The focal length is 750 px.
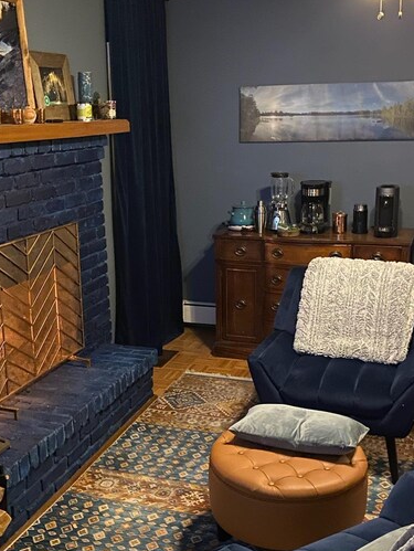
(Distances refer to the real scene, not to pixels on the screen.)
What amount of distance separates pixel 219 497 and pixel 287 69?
3.47 metres

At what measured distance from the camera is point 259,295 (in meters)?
5.11

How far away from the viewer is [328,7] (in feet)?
17.1

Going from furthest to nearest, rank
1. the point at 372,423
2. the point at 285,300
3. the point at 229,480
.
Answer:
the point at 285,300
the point at 372,423
the point at 229,480

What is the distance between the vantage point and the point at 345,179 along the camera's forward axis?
5.38 meters

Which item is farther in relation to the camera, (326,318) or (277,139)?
(277,139)

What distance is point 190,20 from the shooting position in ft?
18.0

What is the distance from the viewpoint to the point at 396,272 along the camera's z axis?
3.87 m

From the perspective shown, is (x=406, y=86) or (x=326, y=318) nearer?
(x=326, y=318)

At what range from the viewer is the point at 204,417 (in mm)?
4198

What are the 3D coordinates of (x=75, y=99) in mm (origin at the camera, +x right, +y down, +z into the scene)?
(-774, -1032, 4407)

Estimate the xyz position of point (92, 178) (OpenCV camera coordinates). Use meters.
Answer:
(-0.69, -0.58, 4.46)

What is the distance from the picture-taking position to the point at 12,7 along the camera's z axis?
3.72 meters

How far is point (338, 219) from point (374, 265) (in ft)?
3.85

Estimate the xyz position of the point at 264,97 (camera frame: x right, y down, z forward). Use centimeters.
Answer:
(41, -128, 543)

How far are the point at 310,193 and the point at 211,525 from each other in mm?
2700

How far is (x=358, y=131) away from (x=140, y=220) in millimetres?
1645

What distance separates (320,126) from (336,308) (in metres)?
1.91

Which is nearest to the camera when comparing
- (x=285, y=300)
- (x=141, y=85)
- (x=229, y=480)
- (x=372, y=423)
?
(x=229, y=480)

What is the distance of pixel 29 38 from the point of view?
12.9ft

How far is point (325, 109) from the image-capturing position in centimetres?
532

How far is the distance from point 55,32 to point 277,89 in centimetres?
181

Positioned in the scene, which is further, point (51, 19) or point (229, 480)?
point (51, 19)
